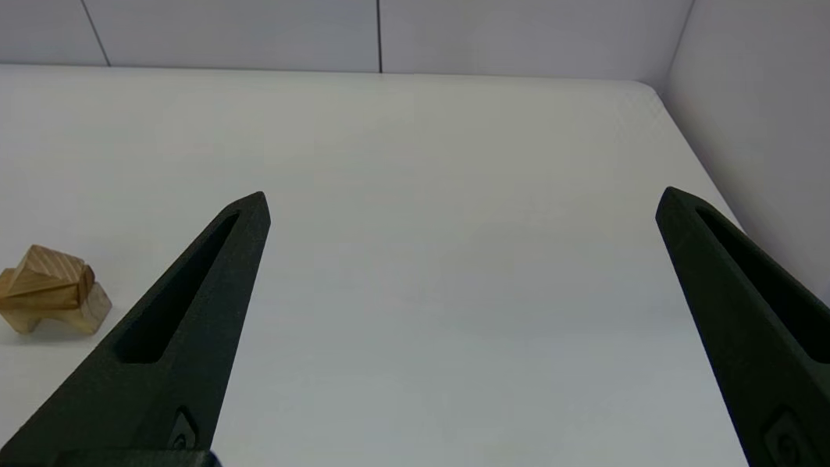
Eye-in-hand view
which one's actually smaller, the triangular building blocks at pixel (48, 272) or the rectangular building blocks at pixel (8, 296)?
triangular building blocks
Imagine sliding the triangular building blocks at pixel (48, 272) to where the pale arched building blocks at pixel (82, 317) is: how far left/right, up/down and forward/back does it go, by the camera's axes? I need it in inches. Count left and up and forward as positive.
-0.7, -1.3, 0.3
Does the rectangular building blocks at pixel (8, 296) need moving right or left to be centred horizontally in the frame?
right
